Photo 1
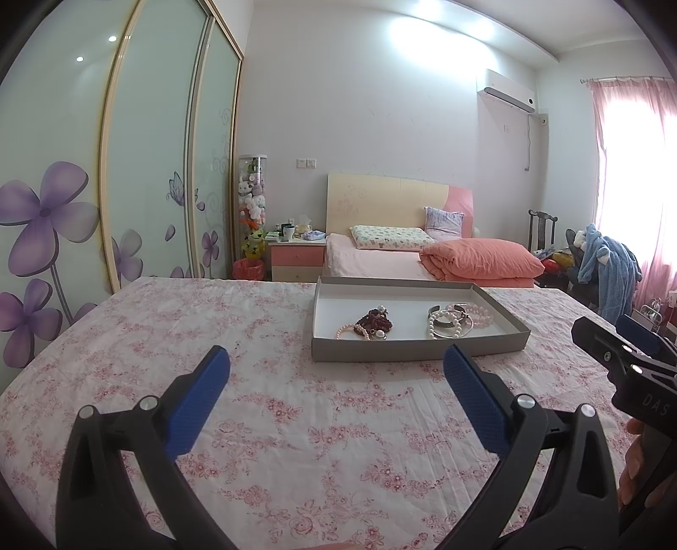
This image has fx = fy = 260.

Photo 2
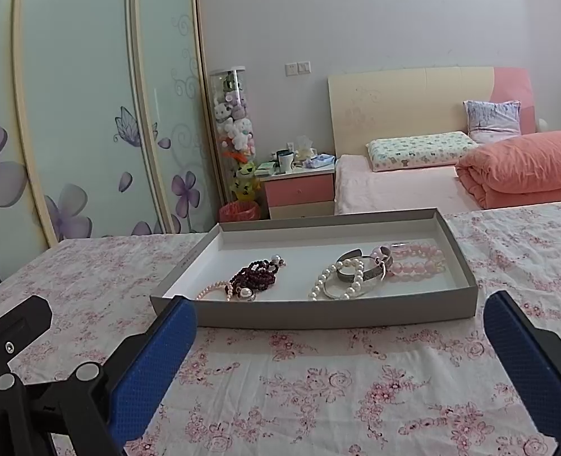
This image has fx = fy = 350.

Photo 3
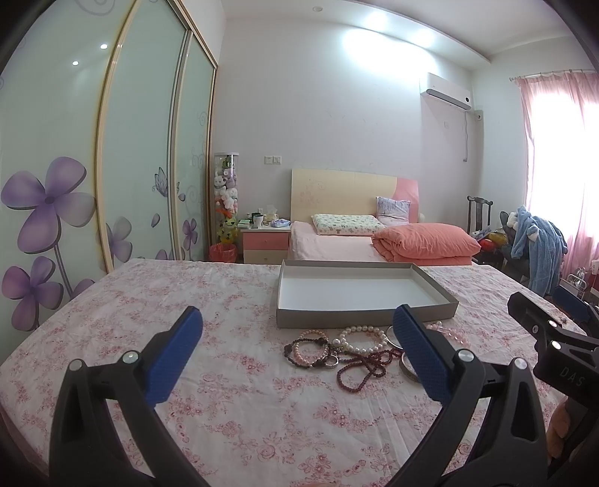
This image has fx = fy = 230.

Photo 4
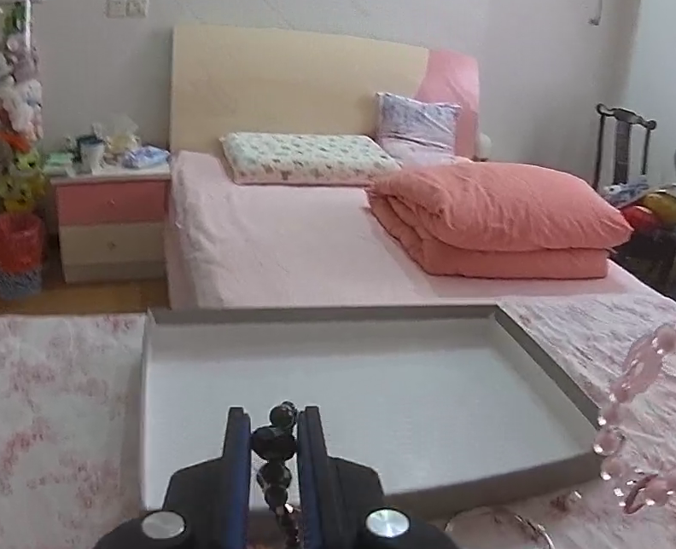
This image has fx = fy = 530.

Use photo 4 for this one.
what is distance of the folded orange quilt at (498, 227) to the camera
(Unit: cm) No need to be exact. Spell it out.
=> one hundred thirty-two centimetres
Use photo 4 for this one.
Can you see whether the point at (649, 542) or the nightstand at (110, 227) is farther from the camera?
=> the nightstand at (110, 227)
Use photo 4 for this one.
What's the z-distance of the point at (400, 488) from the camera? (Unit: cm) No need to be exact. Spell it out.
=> thirty-one centimetres
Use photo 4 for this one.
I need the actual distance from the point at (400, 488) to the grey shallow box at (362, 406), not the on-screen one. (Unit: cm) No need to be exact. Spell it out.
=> eight centimetres
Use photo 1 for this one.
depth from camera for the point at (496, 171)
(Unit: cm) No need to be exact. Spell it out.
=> two hundred thirty-one centimetres
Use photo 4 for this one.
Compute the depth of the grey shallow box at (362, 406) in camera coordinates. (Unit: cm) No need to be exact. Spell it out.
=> thirty-eight centimetres
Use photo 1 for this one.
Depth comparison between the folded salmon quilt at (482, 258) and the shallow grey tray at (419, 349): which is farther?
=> the folded salmon quilt
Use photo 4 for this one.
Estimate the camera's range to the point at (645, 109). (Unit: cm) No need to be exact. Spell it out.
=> two hundred sixty-three centimetres
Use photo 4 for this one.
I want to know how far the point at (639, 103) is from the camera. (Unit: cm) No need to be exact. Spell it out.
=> two hundred sixty-eight centimetres
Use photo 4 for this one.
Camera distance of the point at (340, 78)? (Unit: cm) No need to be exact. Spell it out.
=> two hundred twenty-three centimetres
